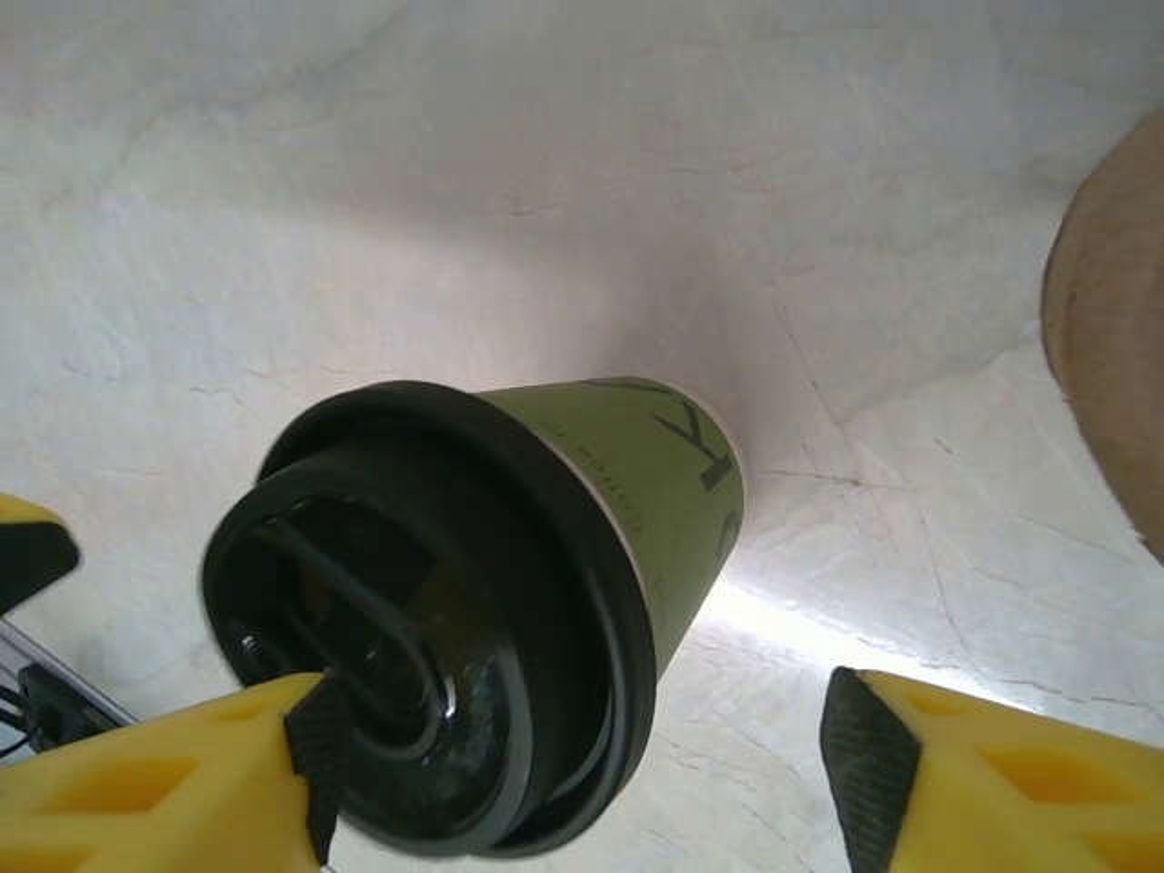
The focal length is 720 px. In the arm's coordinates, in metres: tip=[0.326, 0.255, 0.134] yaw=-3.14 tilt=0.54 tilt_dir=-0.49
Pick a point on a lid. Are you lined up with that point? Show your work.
Lid: at (421, 621)
Spot straight below the gripper: (634, 653)
Error right in the image: about -0.029 m
Error up in the image: about 0.004 m
Image right, in the arm's axes = (cos(yaw), sin(yaw)) = (cos(-3.14), sin(-3.14)) = (-1.000, -0.002)
Image up, in the arm's axes = (-sin(yaw), cos(yaw)) = (0.002, -1.000)
Move = error right * image right + error up * image up = -0.029 * (-1.000, -0.002) + 0.004 * (0.002, -1.000) = (0.029, -0.004) m
Target = tip + move = (0.326, 0.255) + (0.029, -0.004) = (0.355, 0.251) m
Distance to move = sqrt(0.029^2 + (-0.004)^2) = 0.029 m
Lined up (within 0.02 m)? 0.029 >= 0.02, so no
